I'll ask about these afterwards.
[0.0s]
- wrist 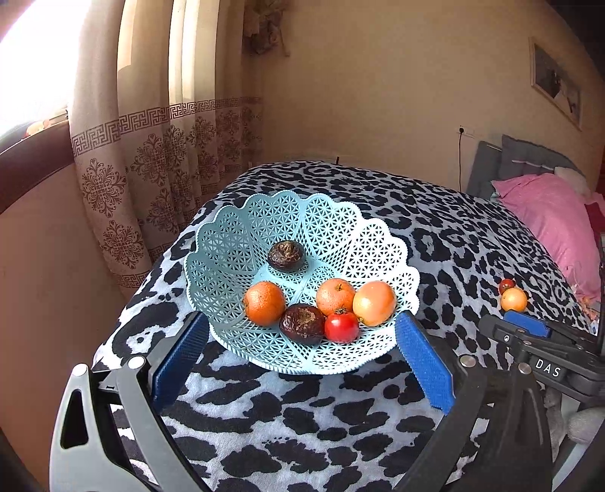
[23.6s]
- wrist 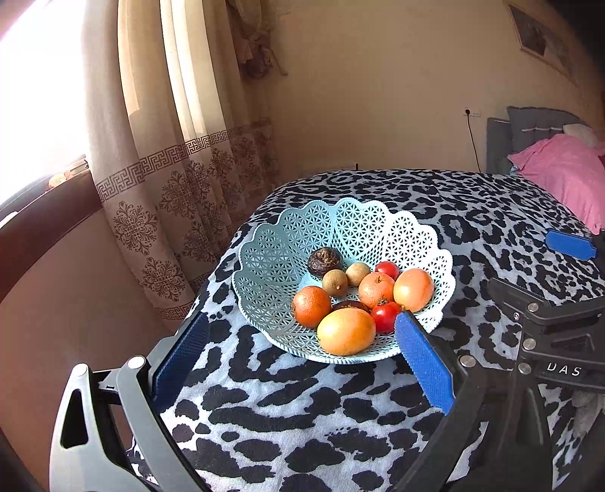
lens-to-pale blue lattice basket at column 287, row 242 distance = 0.289 m
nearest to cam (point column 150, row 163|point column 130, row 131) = point column 130, row 131
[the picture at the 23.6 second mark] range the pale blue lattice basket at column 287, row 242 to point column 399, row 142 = 1.550 m
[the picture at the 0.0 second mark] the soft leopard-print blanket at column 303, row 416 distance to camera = 0.140 m
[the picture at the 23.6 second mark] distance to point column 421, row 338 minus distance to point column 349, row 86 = -1.216 m
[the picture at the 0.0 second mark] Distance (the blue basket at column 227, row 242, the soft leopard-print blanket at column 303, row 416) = 0.185 m
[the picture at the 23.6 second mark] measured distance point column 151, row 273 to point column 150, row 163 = 0.291 m
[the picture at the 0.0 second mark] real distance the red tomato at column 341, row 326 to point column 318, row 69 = 1.650 m
